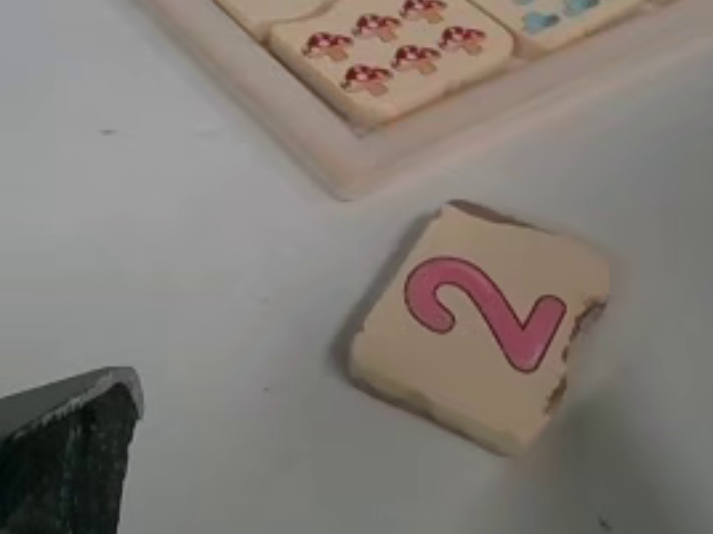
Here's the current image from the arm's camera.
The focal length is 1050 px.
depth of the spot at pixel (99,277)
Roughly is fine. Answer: Around 0.14 m.
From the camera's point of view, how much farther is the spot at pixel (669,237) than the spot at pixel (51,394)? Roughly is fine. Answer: Around 0.07 m.
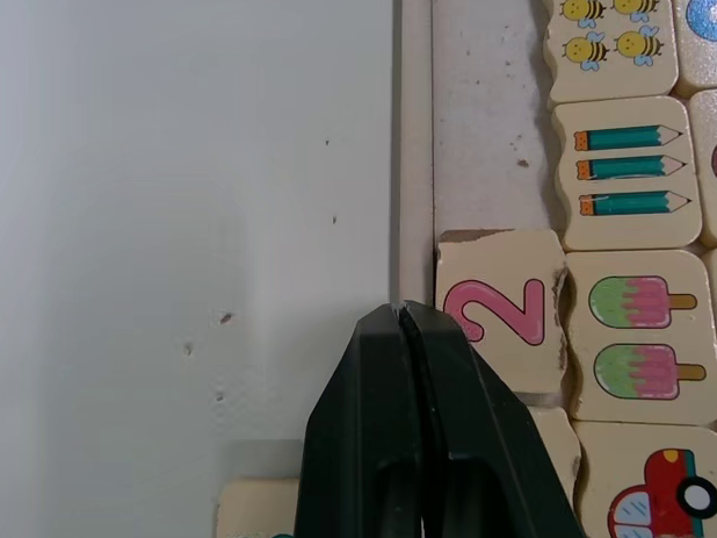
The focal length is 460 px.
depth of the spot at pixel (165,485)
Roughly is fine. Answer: Around 0.11 m.
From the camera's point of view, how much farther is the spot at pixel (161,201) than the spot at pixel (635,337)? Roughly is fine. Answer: Around 0.04 m.
